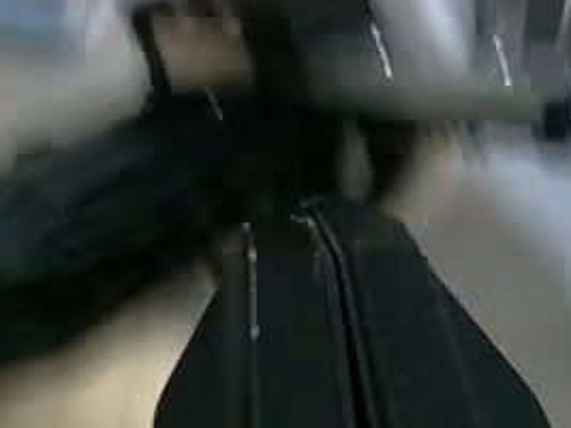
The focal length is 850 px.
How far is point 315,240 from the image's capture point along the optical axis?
8.0 cm

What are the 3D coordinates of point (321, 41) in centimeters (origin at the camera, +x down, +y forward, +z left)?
(-3.2, 15.3, -0.6)

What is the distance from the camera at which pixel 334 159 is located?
15.8 cm

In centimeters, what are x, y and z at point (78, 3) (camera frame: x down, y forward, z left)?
(-11.8, 45.5, 11.5)

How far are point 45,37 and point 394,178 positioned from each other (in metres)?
0.339

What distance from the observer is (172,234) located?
14.5cm

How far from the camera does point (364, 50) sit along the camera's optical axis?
0.152 metres

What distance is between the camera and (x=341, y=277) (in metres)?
0.075

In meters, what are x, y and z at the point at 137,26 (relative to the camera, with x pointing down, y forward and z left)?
(-0.037, 0.162, 0.029)

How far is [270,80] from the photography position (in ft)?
0.505

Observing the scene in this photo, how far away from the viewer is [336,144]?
15.7 cm

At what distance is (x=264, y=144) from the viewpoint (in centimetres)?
15.5

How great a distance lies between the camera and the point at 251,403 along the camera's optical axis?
63 mm
